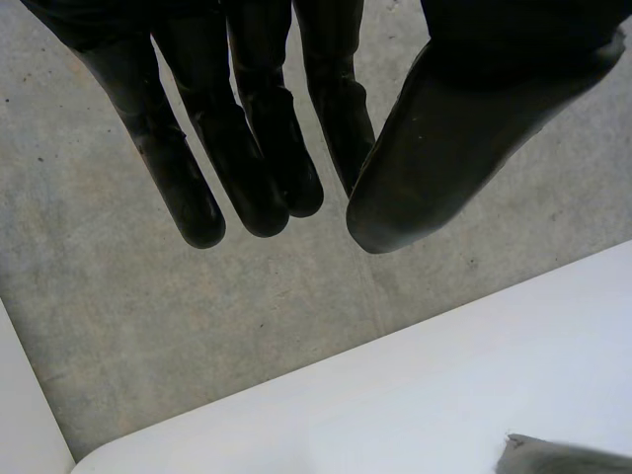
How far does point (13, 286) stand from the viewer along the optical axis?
23.57 inches

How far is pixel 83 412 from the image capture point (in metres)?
0.639

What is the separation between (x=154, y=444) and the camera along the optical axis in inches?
23.50

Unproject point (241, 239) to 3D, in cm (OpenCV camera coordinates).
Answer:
(-12.8, -0.1, 66.1)

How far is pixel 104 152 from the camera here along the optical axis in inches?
23.78

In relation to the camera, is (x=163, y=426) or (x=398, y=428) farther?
(x=163, y=426)

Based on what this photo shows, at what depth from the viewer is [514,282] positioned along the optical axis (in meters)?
0.779

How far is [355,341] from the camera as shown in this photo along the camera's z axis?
2.370 feet

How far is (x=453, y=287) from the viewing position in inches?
29.65

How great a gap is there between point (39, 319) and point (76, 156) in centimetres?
26.5

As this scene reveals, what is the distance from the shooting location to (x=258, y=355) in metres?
0.688

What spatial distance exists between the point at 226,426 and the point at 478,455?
1.205 ft

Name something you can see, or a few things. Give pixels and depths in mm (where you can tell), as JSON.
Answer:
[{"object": "table", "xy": [415, 394], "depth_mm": 528}, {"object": "grey wall", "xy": [197, 327], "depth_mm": 662}, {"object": "towel", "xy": [563, 456]}]

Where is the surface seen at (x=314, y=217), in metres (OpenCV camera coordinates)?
(-0.004, -0.040, 0.684)

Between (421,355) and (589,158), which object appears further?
(589,158)

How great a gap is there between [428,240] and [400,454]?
0.402m

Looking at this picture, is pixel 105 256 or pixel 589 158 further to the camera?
pixel 589 158

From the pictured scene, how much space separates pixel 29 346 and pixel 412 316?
25.76 inches
